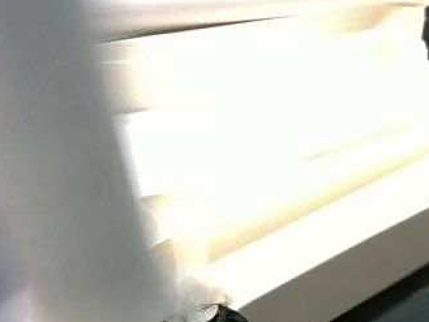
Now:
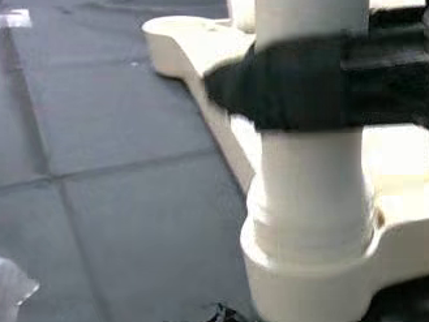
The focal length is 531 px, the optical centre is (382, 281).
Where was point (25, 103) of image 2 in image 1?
out of view
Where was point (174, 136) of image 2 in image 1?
out of view
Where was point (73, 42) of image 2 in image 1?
out of view
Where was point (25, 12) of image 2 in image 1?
out of view
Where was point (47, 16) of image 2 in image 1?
out of view
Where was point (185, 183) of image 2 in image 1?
out of view
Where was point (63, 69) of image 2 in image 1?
out of view
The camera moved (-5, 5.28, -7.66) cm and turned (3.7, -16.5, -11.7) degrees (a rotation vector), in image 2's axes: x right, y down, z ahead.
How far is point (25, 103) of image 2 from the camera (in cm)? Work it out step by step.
Match in image 1: out of view, so can't triangulate
Depth ≈ 37.9 cm
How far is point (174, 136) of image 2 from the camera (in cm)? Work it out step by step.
Match in image 1: out of view, so can't triangulate
Depth ≈ 35.4 cm
